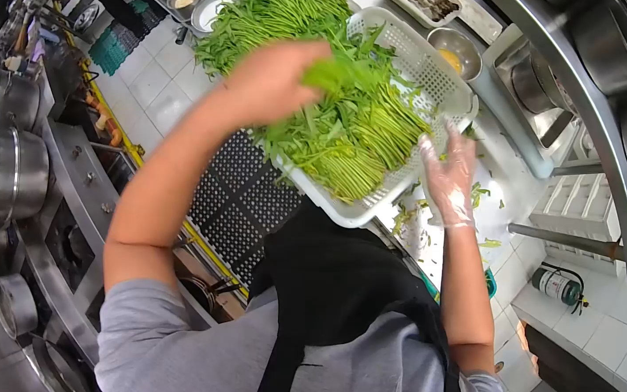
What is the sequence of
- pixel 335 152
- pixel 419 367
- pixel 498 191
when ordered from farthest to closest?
pixel 498 191, pixel 335 152, pixel 419 367

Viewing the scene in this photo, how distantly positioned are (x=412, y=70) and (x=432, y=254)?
0.473m

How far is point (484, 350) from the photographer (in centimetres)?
32.0

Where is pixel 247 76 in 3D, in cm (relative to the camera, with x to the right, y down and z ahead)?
(-6.6, -12.2, 25.0)

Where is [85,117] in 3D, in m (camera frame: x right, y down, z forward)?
(-2.103, -0.739, 1.772)

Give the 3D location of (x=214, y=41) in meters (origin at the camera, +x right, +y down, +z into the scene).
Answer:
(-0.208, -0.338, 0.489)

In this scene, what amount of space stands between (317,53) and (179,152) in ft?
0.615

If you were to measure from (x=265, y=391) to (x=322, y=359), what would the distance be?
6.9cm

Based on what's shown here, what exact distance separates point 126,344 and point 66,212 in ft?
3.302

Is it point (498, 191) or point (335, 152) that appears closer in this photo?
point (335, 152)

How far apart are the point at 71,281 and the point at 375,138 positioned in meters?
1.256

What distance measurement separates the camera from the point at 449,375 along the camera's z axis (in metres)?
0.231

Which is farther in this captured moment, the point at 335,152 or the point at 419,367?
the point at 335,152

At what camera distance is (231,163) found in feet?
5.025

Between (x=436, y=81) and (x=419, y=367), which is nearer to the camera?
(x=419, y=367)

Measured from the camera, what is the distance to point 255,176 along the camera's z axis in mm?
1512

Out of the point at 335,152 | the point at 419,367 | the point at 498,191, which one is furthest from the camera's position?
the point at 498,191

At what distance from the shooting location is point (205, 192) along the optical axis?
1545 mm

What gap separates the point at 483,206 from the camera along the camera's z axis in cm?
62.5

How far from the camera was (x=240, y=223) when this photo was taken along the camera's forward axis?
1.534 metres

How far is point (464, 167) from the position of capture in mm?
400

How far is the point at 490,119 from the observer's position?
24.55 inches

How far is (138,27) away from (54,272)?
197.0 cm
